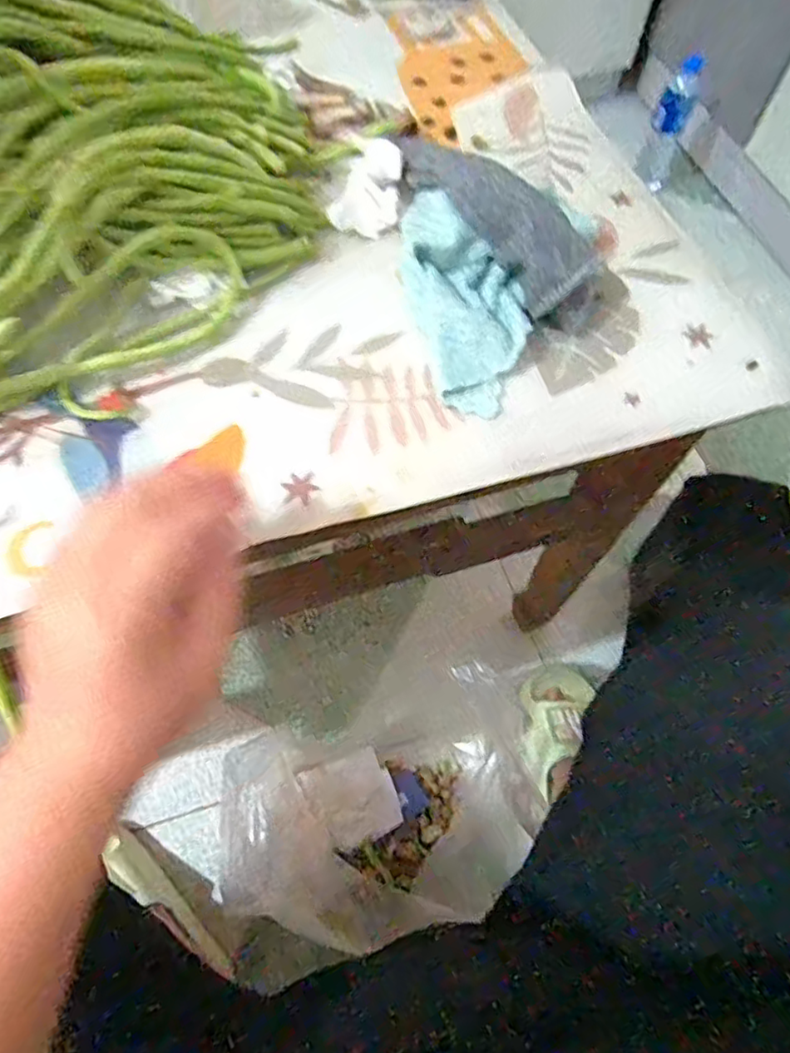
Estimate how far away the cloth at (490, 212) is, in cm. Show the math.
Edges: (399, 136), (572, 304)
Actual span ≈ 15.6 cm
Span in pixels = √((572 − 399)² + (304 − 136)²) = 241 px
Focal length ≈ 620 px
Depth = focal length × actual span ÷ span in pixels = 620 × 15.6 ÷ 241 = 40.1 cm
